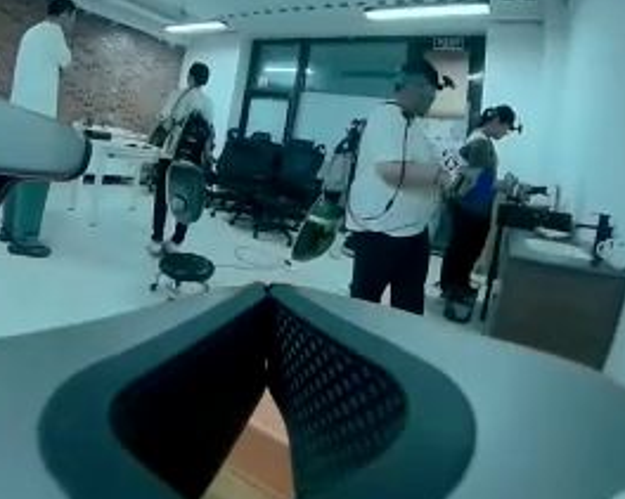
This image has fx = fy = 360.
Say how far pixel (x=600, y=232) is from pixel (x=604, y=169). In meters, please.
0.417
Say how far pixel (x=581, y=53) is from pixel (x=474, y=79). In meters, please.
1.582
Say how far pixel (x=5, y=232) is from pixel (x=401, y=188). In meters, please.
2.557
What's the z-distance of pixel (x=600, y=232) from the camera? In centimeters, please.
139.3
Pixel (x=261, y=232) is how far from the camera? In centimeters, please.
390.9
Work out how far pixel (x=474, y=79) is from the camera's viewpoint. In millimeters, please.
3494
